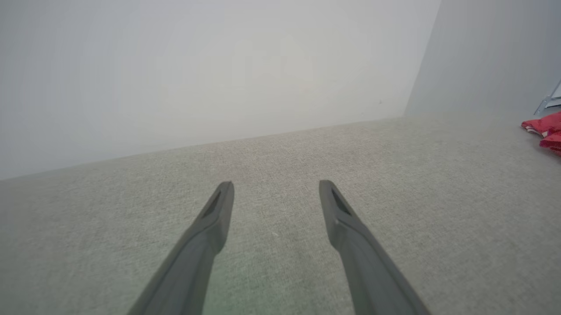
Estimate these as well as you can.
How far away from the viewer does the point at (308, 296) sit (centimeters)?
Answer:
11.7 cm
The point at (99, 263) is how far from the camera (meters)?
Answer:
0.138 m
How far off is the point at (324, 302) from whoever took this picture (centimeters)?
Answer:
11.5 cm
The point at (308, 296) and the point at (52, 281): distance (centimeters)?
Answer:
16.6 cm
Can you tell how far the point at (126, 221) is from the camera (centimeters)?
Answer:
16.7 cm
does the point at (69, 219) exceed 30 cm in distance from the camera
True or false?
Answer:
false
